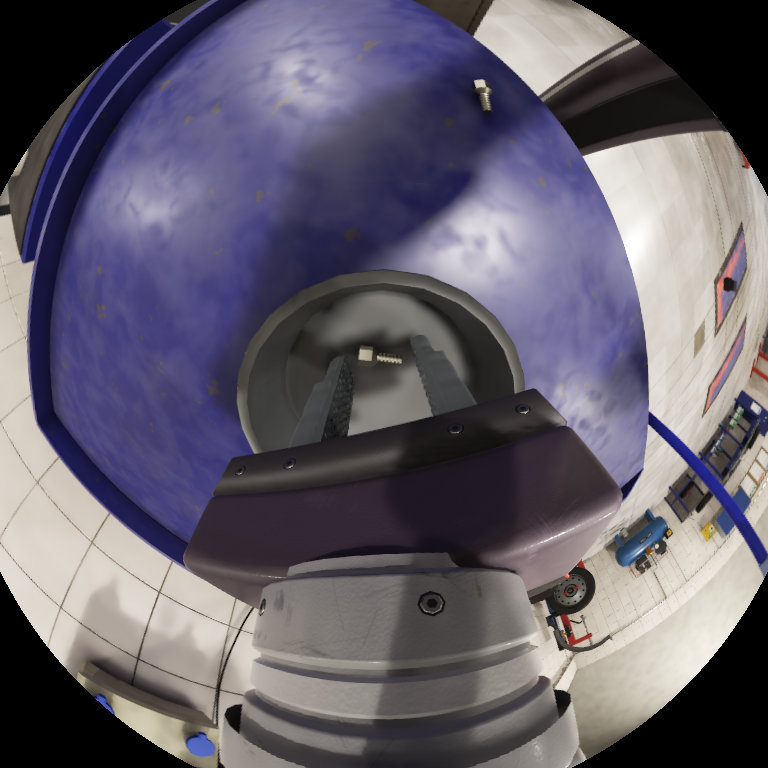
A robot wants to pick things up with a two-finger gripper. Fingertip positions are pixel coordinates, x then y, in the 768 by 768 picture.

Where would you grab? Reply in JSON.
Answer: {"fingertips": [[377, 374], [382, 331]]}

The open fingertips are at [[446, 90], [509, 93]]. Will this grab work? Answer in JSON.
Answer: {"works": true}

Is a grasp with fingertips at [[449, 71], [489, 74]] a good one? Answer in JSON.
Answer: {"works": false, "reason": "misses"}

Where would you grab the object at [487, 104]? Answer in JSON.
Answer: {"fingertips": [[451, 83], [507, 113]]}

